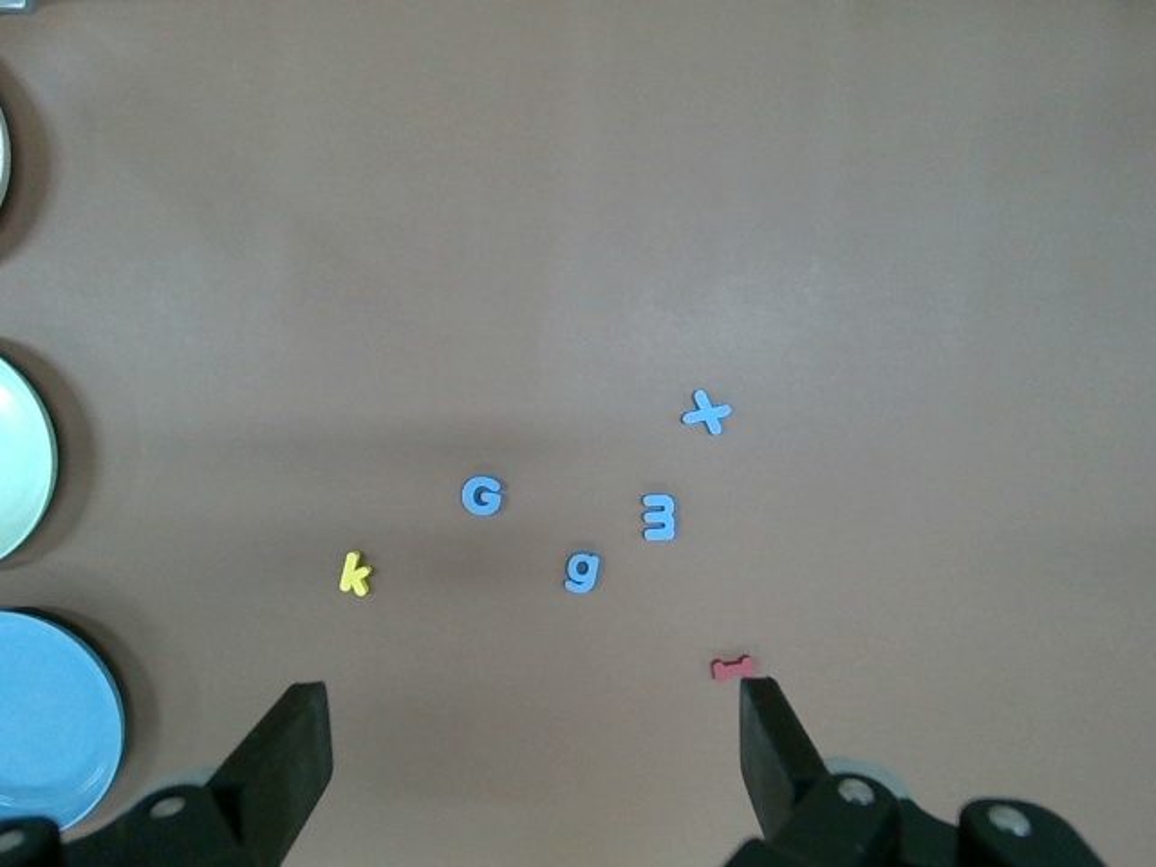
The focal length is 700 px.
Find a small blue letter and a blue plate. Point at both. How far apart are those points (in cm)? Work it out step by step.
Small blue letter: at (483, 492), depth ≈ 56.3 cm
Blue plate: at (62, 717), depth ≈ 58.7 cm
Gap across the image ≈ 41.0 cm
Depth gap = 58.7 − 56.3 = 2.4 cm
Distance = √(gap across the image² + depth gap²) = √(41.0² + 2.4²) = 41.1 cm
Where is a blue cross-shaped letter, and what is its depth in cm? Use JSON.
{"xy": [708, 414], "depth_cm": 54.9}
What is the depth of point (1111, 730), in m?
0.568
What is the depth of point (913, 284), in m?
0.538
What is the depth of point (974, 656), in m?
0.566
